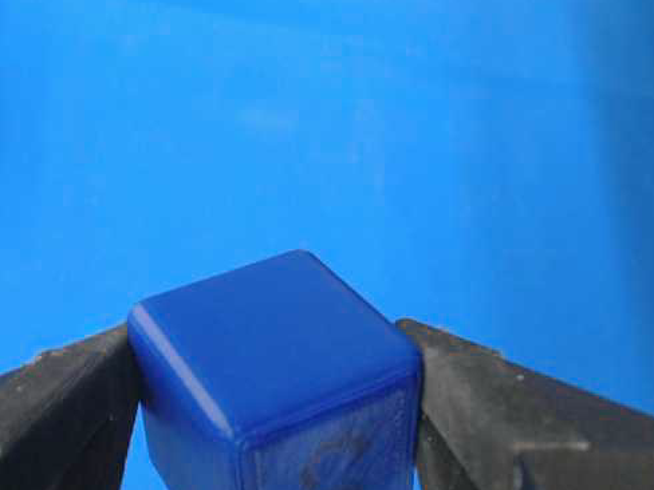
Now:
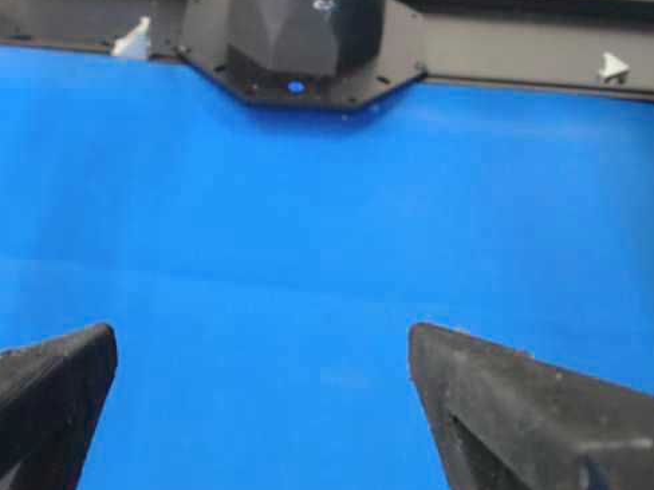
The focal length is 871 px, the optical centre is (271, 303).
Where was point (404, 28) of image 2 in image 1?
out of view
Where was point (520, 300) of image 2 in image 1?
[475, 25]
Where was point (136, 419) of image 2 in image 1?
[59, 140]
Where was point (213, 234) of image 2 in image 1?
out of view
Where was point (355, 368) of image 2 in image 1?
[298, 94]
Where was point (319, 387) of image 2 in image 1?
[259, 113]
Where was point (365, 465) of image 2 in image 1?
[303, 202]
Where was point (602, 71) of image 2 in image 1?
out of view
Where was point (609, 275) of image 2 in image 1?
[569, 2]
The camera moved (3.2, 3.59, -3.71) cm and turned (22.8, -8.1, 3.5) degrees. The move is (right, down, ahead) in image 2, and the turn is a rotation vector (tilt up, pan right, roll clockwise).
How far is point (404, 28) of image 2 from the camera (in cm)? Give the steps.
Match in image 1: out of view, so can't triangulate
Depth by eye ≈ 72.4 cm
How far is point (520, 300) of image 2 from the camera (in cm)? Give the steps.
Match in image 1: (475, 25)
Lens distortion: small
Without the rotation = (475, 25) rotated by (-22.8, 8.1, -3.5) degrees = (591, 361)
Disparity in x = 591 - 520 = 71 px
Pixels from centre = 591 - 271 = 320 px
Depth = (focal length × move right - pixels from centre × move ahead) / disparity = (871 × 3.2 - 320 × (-3.71)) / 71 = (2787.2 - (-1187.2)) / 71 = 3974.4 / 71 = 56.0 cm
